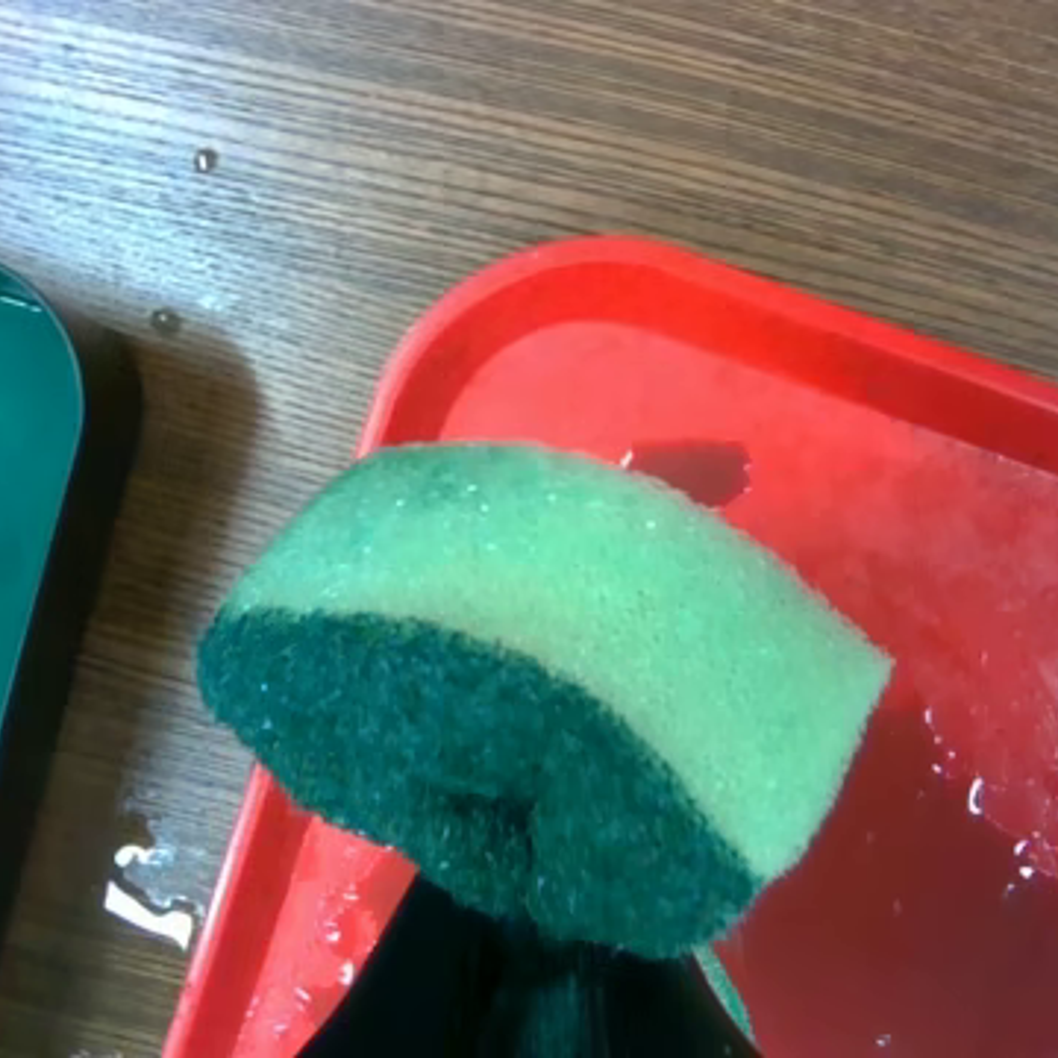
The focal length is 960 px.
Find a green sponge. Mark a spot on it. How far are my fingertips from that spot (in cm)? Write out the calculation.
Where the fingertips would meet: pixel (531, 869), depth ≈ 9.5 cm
Green sponge: pixel (527, 674), depth ≈ 6.3 cm
Ahead = object depth − fingertip depth = 6.3 − 9.5 = -3.2 cm
Right of the fingertips ≈ 0.0 cm
Down from the fingertips ≈ -2.4 cm
Distance = √(ahead² + right² + down²) = √((-3.2)² + 0.0² + (-2.4)²) = 4.0 cm
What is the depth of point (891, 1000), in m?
0.22
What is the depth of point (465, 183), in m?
0.20
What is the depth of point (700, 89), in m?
0.20
